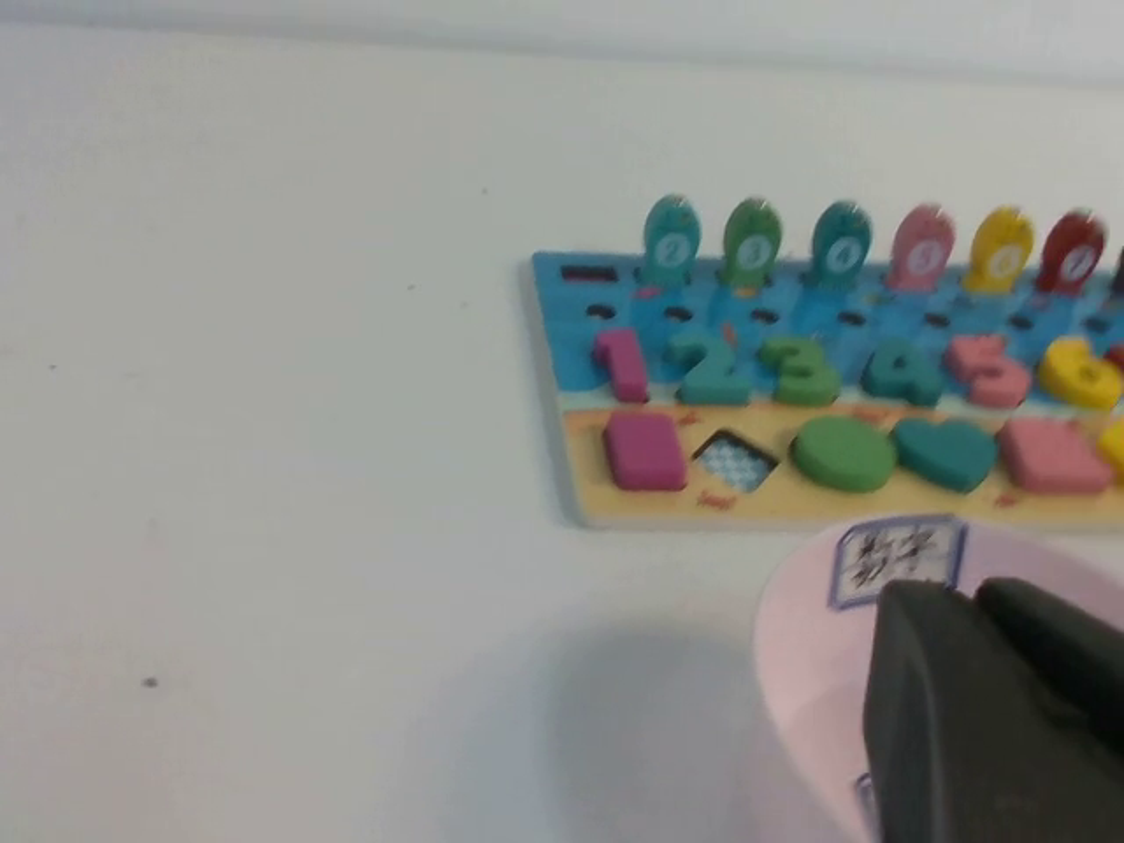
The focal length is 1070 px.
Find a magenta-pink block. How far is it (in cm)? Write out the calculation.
Pixel: (641, 439)
Endpoints: (606, 450), (682, 450)
Size in pixels = 682 - 606 = 76 px
Physical size ≈ 2.6 cm
Distance from the camera = focal length × physical size / size in pixels = 1070 × 2.6 / 76 = 36.6 cm
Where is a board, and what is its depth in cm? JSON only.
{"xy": [836, 385], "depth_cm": 40.9}
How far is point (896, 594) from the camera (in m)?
0.110
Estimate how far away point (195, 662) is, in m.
0.289
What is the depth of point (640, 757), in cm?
27.7
